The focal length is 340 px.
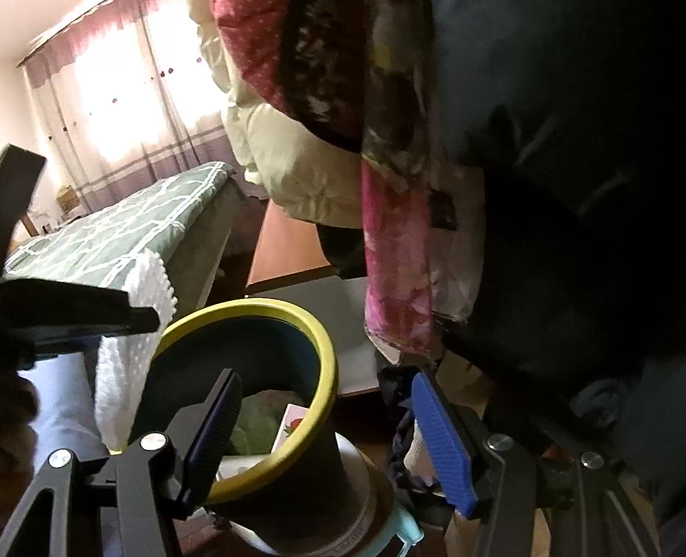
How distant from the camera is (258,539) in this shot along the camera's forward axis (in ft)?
1.122

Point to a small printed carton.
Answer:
(293, 425)

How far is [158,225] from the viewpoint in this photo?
117.9 cm

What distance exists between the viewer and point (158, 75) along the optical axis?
2248 millimetres

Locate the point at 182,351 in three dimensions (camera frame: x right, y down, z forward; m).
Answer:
(-0.187, 0.085, 0.356)

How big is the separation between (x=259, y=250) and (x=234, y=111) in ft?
1.568

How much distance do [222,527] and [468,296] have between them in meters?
0.956

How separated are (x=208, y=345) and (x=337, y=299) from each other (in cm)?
34.2

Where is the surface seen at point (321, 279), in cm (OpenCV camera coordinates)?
(-4.1, 0.2, 65.9)

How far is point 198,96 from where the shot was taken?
2.449 meters

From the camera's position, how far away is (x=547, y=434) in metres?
0.219

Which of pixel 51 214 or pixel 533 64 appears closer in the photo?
pixel 533 64

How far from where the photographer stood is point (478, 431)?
8.0 cm

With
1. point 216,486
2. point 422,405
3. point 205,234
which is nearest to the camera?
point 422,405

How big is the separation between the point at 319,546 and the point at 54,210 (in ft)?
12.786

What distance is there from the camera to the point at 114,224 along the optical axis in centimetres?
148.3

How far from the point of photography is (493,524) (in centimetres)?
4.7
